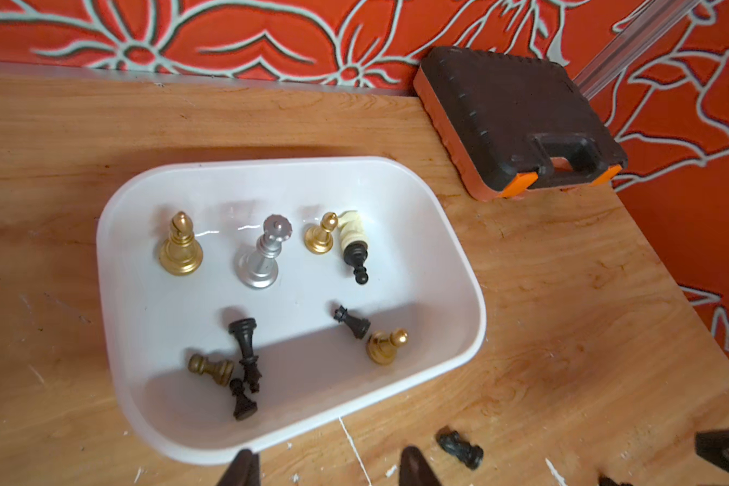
<question>When the storage box at (x=308, y=373) is moved to the gold bishop, does it go right or left in the photo?</question>
<answer>Left</answer>
<question>If the camera-carrying gripper advances 30 cm, do the fingertips travel past the point even with the gold bishop? (Y/N)</question>
<answer>Y</answer>
<question>Starting from the gold bishop, which way in the image do you go to reach the storage box at (x=308, y=373): up or down?</question>
<answer>Down</answer>
